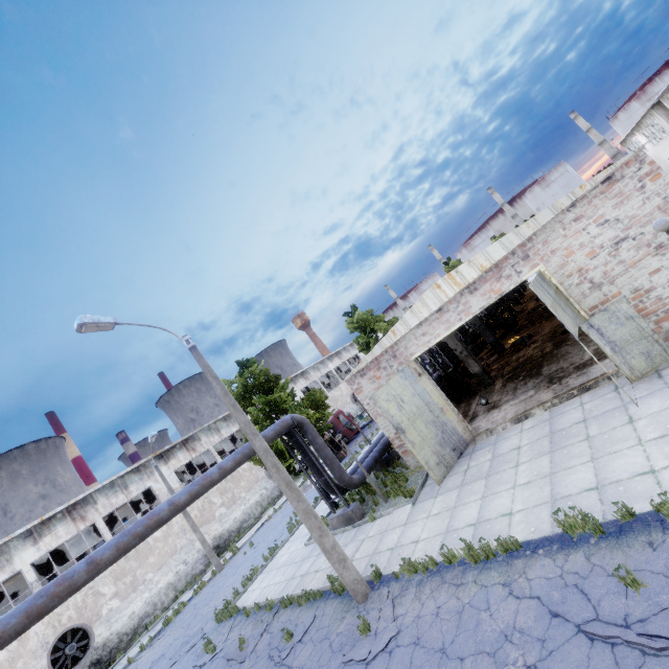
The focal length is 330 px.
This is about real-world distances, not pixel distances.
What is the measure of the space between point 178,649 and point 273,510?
12928mm

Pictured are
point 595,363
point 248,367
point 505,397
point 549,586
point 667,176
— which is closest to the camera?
point 549,586

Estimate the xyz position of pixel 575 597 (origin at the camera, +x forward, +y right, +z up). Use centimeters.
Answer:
(522, 376, -410)

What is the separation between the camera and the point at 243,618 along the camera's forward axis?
13.4m

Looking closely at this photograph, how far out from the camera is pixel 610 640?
176 inches

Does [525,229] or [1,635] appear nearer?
[1,635]

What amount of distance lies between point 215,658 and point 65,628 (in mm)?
15785

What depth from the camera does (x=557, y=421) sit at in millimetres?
10281

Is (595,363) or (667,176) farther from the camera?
(595,363)

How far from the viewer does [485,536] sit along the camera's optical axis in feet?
26.0

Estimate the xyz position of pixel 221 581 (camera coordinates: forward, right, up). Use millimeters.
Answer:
(20531, -6961, -15174)

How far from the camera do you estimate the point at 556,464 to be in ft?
27.8

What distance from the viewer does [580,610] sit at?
5.02 m

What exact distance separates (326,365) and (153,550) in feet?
98.3

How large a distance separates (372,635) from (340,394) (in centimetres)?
4020

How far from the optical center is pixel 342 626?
8.60 metres

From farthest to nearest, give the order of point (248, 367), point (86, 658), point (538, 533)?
1. point (86, 658)
2. point (248, 367)
3. point (538, 533)

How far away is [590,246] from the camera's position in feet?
32.5

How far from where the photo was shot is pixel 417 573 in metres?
8.43

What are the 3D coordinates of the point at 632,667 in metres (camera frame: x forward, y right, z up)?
(4.07, 3.63, -4.06)

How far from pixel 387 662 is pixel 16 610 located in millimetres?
8025

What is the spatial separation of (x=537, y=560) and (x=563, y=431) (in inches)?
177

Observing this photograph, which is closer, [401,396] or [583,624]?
[583,624]
